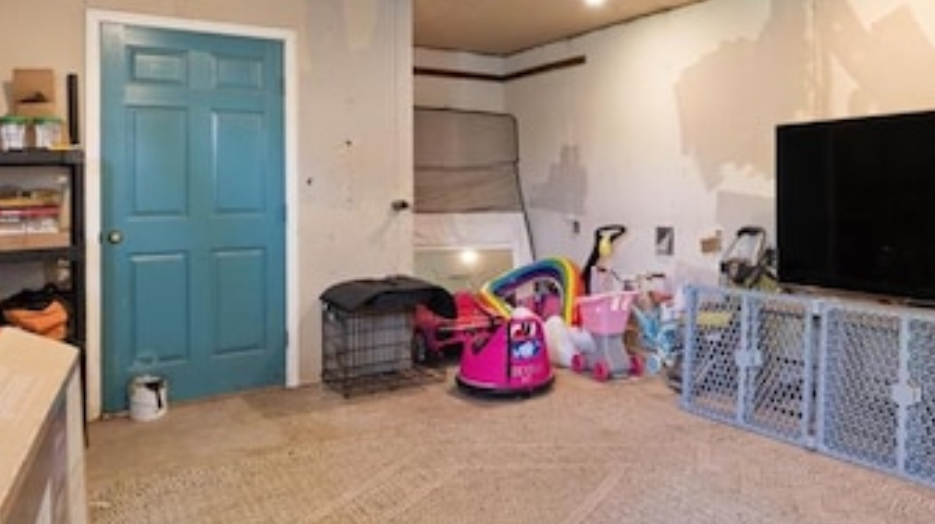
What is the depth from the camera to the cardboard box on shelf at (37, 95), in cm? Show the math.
Opposite edges: (6, 90), (58, 90)
Physical span across the line of sight: about 25.9 cm
Span in the image = 58 - 6 = 52 px
Focal length: about 770 px
Distance from the camera = focal length * physical span / span in the image = 770 * 25.9 / 52 = 383.5 cm
